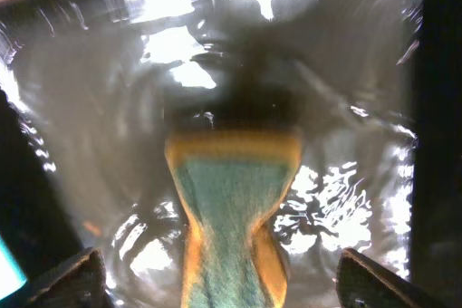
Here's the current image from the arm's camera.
**I'd like the distance from the camera to the yellow sponge at (231,219). Report lengths in mm. Format: JSON**
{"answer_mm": 126}

